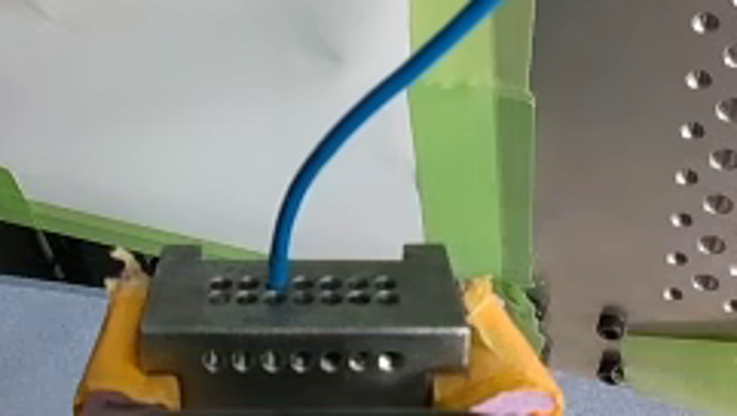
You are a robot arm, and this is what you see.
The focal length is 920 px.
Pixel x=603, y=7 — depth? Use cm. It's roughly 27.4 centimeters from the lens.
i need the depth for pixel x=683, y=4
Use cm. 26.4 centimeters from the camera.
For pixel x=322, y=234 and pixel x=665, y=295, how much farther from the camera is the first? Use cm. by 5.5 centimeters
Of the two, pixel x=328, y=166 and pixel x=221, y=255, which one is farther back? The more distant is pixel x=221, y=255.
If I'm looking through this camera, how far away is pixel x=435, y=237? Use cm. Somewhere near 38.2 centimeters.
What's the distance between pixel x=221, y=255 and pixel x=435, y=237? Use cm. Straight line: 13.2 centimeters.
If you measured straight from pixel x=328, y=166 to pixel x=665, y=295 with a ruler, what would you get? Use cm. Around 13.6 centimeters, point to point.
